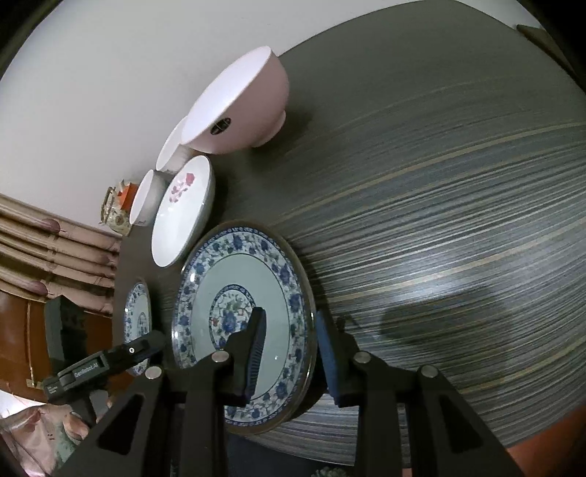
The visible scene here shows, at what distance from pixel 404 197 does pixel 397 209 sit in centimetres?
1.1

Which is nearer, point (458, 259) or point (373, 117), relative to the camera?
point (458, 259)

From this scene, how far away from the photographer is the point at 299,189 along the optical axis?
202 mm

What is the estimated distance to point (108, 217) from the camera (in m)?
0.524

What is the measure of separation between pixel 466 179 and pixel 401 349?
0.399 ft

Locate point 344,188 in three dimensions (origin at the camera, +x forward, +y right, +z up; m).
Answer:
(0.174, 0.041, 0.049)

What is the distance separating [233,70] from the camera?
0.735ft

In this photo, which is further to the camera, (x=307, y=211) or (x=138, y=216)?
(x=138, y=216)

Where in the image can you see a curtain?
(55, 257)

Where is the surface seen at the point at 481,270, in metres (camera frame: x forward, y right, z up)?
(0.101, 0.113, -0.012)

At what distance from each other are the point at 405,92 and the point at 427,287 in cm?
18.1

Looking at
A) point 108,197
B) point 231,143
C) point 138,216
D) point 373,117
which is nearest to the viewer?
point 373,117

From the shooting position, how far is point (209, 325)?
0.214 meters

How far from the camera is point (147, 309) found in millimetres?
329

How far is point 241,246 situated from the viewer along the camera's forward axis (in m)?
0.202

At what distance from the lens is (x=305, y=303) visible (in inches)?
5.63

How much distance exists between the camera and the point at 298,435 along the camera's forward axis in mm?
136

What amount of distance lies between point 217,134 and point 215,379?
0.632ft
